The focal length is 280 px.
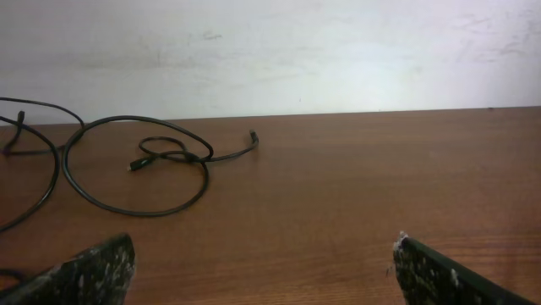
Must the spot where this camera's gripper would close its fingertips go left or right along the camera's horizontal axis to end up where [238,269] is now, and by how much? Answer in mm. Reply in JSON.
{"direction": "left", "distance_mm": 32}

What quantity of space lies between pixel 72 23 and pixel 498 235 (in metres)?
0.76

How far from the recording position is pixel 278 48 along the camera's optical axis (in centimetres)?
56.6

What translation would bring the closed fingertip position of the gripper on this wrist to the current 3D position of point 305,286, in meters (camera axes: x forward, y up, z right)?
(0.173, -0.097, 0.035)

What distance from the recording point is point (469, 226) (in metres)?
0.34

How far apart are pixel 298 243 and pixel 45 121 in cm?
62.6

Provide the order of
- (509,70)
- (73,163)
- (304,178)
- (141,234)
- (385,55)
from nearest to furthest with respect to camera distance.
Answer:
(141,234) < (304,178) < (73,163) < (385,55) < (509,70)

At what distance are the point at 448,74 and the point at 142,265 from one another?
706mm

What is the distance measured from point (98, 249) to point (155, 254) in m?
0.25

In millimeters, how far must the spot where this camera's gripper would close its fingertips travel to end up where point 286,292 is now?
196

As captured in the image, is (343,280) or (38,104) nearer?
(343,280)

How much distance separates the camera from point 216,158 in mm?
471

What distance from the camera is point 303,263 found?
0.29 m

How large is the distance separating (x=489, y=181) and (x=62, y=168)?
67.9cm

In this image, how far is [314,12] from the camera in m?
0.54

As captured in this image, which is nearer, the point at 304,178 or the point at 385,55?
the point at 304,178

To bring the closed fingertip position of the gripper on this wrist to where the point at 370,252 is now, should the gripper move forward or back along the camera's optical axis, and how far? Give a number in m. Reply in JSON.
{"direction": "forward", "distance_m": 0.207}

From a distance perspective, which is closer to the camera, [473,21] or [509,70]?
[473,21]

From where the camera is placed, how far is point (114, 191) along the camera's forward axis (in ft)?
1.30

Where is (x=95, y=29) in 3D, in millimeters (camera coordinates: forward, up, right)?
(520, 237, -335)

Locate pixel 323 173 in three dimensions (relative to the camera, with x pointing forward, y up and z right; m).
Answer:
(0.437, -0.032, 0.083)

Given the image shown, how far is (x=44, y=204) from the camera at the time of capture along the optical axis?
37.0 centimetres

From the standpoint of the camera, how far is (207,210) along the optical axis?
14.27 inches

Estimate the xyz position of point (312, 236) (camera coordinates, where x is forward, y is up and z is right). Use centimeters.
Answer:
(32.3, -9.8, 4.9)

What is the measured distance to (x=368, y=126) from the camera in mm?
587

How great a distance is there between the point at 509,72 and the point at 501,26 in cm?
11.7

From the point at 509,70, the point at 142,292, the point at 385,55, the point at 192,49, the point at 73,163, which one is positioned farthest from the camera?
the point at 509,70
